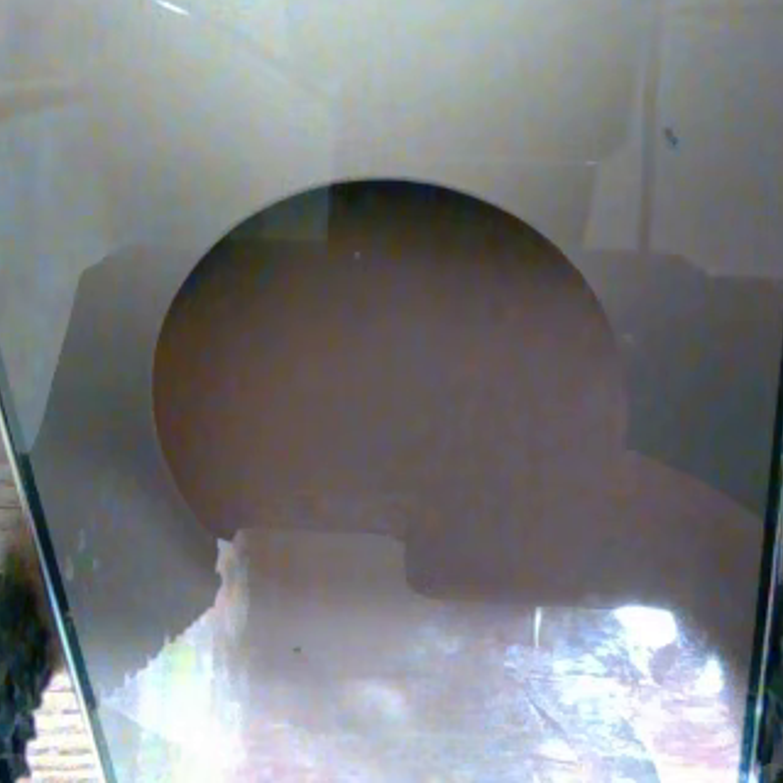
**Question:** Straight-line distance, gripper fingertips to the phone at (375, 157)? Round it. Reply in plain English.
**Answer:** The fingertips are 2 inches from the phone at (375, 157).

